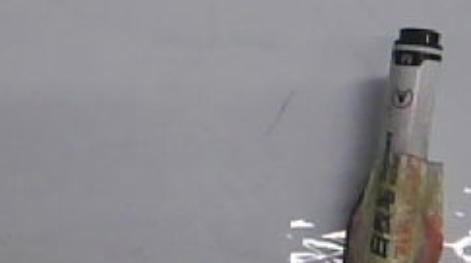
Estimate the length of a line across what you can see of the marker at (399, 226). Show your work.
Real size: about 2.0 cm
Opposite edges: (360, 220), (427, 231)
Size in pixels = sqrt((427 - 360)^2 + (231 - 220)^2) = 68 px
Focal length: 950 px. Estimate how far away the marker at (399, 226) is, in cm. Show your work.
Distance = focal length * real size / size in pixels = 950 * 2.0 / 68 = 27.9 cm
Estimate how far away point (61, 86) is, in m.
0.310
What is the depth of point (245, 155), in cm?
31.1
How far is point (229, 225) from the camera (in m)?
0.310
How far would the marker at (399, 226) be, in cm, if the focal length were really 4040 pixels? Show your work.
Distance = focal length * real size / size in pixels = 4040 * 2.0 / 68 = 118.8 cm
